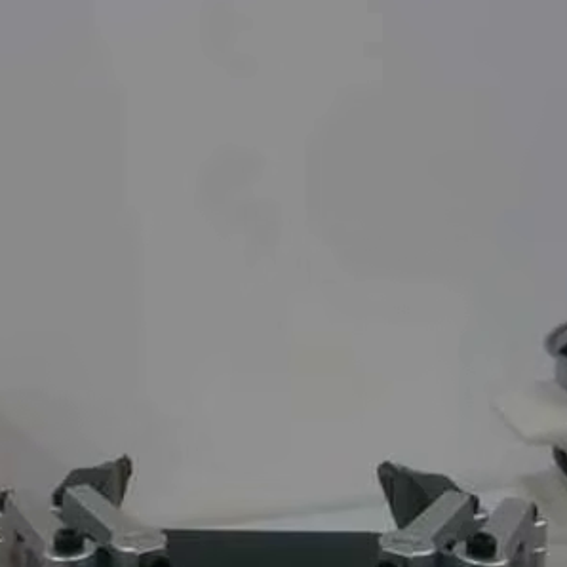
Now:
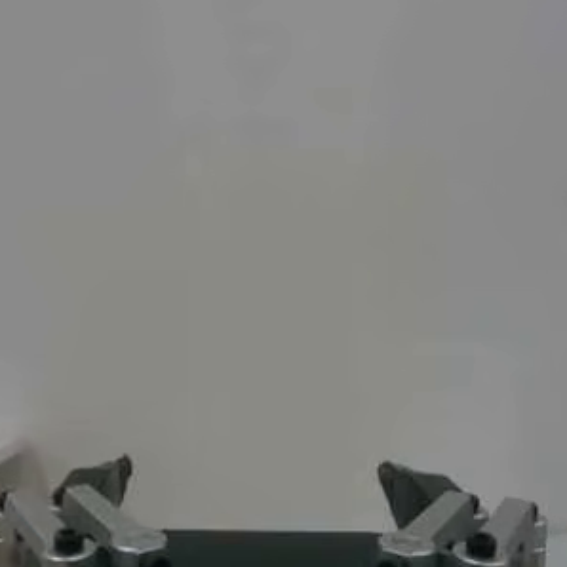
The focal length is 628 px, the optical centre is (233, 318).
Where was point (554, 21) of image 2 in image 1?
out of view
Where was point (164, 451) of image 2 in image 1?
[97, 405]
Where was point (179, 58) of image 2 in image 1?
[125, 6]
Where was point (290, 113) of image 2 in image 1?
[234, 71]
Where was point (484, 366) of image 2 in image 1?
[410, 332]
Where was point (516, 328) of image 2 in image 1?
[442, 296]
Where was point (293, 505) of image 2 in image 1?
[222, 460]
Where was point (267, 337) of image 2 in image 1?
[203, 296]
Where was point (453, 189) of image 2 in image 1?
[391, 158]
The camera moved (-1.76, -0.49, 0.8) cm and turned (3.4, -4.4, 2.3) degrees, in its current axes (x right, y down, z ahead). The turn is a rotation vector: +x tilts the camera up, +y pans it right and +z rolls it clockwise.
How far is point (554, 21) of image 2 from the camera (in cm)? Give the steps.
In image 1: out of view, so can't triangulate
Depth by eye: about 63.0 cm
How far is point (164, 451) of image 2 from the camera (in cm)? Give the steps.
In image 1: (97, 405)
Lens distortion: small
Without the rotation = (97, 405) rotated by (-3.4, 4.4, -2.3) degrees = (150, 446)
Shift in x = 150 - 164 = -14 px
Pixels from centre = 150 - 233 = -83 px
Depth = (focal length * move right - pixels from centre * move ahead) / shift = (628 * (-1.76) - (-83) * 0.8) / (-14) = (-1105.28 - (-66.4)) / (-14) = -1038.88 / (-14) = 74.2 cm
